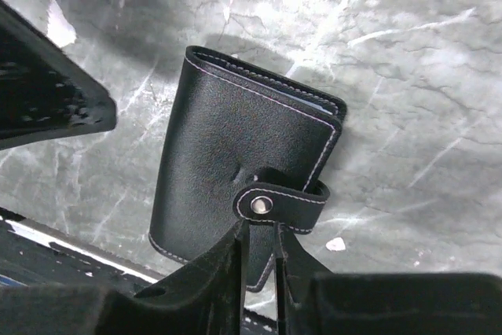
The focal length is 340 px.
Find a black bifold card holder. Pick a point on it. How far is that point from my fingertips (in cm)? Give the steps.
Where the fingertips would meet: at (260, 230), depth ~ 14.9 cm
Black bifold card holder: at (254, 125), depth ~ 14.6 cm
Ahead = object depth - fingertip depth = 14.6 - 14.9 = -0.3 cm
Right of the fingertips ~ -0.2 cm
Down from the fingertips ~ -4.5 cm
Straight-line distance = sqrt(ahead**2 + right**2 + down**2) = sqrt((-0.3)**2 + (-0.2)**2 + (-4.5)**2) = 4.5 cm
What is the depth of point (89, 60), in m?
0.168
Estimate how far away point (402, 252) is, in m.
0.179
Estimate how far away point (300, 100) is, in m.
0.145
